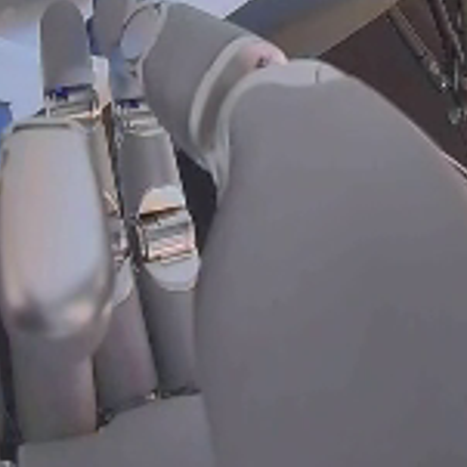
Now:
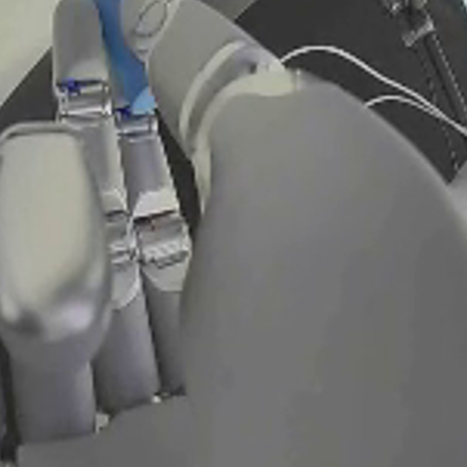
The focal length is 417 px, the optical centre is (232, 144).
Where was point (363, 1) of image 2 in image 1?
[416, 75]
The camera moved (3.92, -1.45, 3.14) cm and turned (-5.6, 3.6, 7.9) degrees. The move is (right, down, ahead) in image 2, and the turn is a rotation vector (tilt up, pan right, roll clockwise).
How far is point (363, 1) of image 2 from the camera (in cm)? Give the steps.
Match in image 1: (416, 75)
Lens distortion: too large to triangulate
Estimated depth ≈ 63.5 cm
